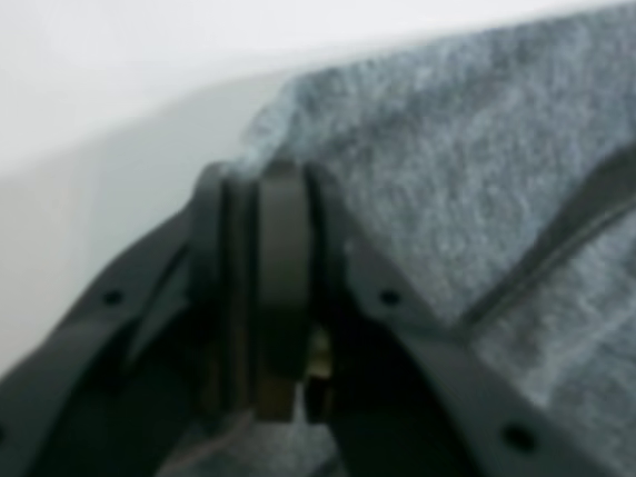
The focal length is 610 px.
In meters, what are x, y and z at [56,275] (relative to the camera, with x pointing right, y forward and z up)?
(-0.054, 0.119, -0.008)

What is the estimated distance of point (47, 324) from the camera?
12.1cm

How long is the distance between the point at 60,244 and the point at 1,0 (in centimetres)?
4.7

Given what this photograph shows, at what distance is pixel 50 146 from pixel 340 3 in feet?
0.202

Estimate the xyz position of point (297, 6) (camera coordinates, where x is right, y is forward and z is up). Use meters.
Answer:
(-0.004, 0.112, 0.043)

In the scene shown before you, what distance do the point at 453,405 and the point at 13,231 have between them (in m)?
0.092

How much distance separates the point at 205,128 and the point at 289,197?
0.092 feet

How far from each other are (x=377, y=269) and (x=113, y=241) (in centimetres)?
5.7

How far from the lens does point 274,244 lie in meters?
0.094

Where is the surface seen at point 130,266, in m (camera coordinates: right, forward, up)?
(-0.029, 0.091, -0.004)

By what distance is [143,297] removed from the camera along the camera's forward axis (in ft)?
0.275

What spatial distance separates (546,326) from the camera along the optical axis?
13.3cm

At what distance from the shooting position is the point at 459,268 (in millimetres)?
130

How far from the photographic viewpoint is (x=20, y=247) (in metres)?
0.117

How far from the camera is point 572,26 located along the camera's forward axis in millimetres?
124

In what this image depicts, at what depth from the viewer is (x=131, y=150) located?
0.115m

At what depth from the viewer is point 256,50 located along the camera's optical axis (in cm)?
11.3
